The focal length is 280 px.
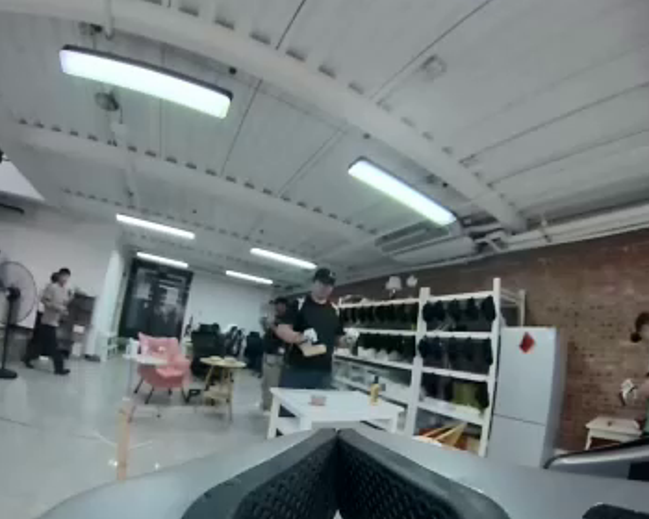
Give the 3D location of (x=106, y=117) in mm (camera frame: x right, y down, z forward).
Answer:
(-2133, -1452, 2285)

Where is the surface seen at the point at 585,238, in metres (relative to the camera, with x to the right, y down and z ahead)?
(2.612, -0.289, 2.233)

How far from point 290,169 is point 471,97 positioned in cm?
188.8

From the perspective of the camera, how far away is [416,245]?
3637 millimetres

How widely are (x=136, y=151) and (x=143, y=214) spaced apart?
6.841 feet

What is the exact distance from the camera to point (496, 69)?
1.466m

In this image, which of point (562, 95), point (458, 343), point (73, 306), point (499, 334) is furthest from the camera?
point (73, 306)

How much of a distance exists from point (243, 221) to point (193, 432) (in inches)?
126.97

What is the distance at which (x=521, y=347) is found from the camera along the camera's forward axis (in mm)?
2168

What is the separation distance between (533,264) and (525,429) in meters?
1.841

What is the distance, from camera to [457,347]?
270.8cm

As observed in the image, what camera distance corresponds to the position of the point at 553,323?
2433 millimetres

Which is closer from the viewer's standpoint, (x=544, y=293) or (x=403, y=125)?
(x=403, y=125)

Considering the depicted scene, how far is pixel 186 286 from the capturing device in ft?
19.199

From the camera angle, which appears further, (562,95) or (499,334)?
(499,334)

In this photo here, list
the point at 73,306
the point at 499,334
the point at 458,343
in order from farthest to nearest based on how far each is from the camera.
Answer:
1. the point at 73,306
2. the point at 458,343
3. the point at 499,334

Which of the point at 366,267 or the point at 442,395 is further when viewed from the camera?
the point at 366,267

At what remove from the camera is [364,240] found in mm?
4163

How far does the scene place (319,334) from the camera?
2188mm

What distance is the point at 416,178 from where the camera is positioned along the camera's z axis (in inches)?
109.94

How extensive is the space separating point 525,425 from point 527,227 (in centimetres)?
224.9

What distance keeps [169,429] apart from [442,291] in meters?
3.816

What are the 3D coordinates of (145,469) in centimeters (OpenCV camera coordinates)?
(-136.1, 152.8, 155.2)
